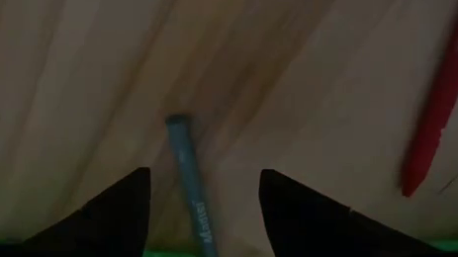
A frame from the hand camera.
**how far till the fingertips are even with the grey crayon
A) 4.7cm
B) 2.3cm**
B

**Find the left/right offset of the grey crayon relative to the tips of the gripper. Give it in centimetres.**
0.6cm left

